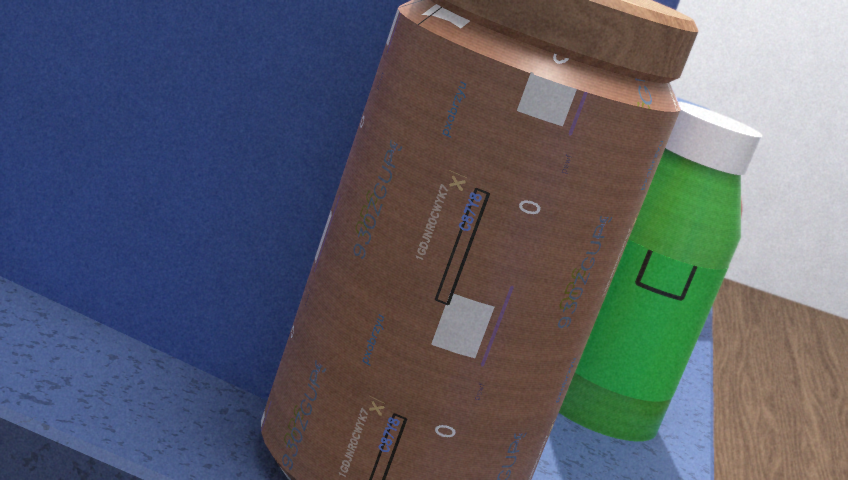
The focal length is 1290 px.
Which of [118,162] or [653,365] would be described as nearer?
[118,162]

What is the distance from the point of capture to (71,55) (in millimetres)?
355

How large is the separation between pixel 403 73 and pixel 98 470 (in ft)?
0.384

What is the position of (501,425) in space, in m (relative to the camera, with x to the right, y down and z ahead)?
(0.018, 0.043, 0.298)

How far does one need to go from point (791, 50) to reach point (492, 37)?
3.131 m

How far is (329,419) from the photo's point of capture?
0.301 meters

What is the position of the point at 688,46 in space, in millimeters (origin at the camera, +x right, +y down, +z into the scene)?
(59, -43, 289)

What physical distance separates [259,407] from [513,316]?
0.312 feet

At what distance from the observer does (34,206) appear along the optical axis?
368 mm

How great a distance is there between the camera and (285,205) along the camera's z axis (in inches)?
13.56

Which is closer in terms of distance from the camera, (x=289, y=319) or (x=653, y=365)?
(x=289, y=319)

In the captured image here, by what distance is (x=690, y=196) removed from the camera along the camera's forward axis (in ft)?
1.303

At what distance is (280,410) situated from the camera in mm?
314

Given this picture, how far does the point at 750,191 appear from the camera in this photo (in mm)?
3343

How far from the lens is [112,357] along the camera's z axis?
0.350 m

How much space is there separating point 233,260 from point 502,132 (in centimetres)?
10.7

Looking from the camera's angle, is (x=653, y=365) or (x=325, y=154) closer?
(x=325, y=154)
